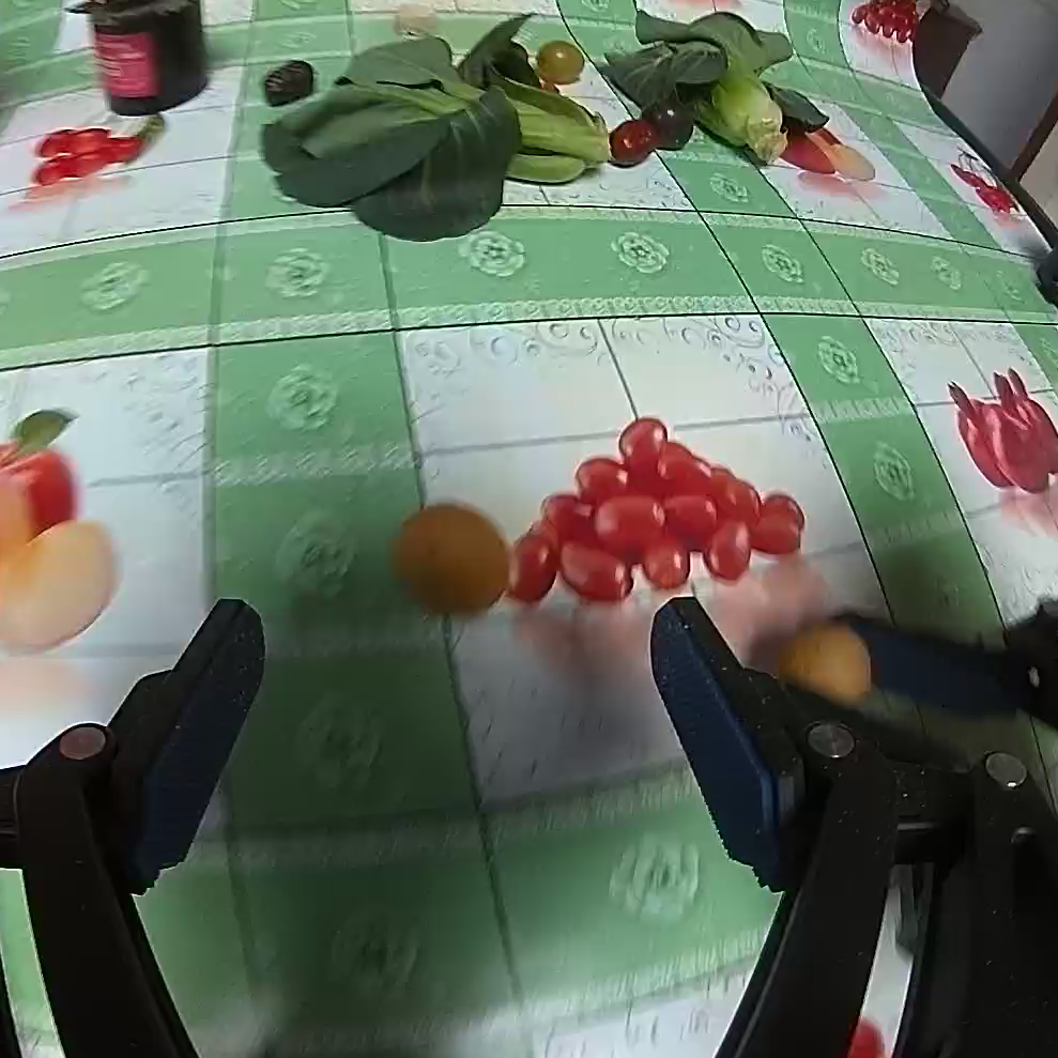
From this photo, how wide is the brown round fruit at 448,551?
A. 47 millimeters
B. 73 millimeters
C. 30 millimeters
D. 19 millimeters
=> C.
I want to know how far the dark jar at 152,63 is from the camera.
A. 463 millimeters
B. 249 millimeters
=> B.
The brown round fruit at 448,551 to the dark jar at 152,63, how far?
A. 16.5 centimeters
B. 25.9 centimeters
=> B.
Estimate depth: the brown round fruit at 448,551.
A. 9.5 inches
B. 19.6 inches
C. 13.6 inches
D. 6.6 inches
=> D.
